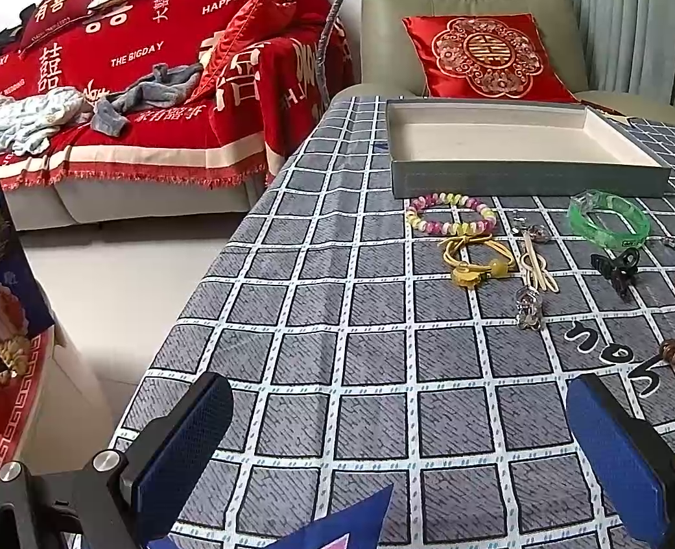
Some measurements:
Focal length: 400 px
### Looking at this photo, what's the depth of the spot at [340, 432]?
18.0 centimetres

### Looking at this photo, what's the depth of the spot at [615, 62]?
98.1 centimetres

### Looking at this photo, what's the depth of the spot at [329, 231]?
31.3 centimetres

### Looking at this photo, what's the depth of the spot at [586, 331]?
20.1 centimetres

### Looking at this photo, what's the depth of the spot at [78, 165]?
110.7 centimetres

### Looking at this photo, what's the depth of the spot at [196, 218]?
148.8 centimetres

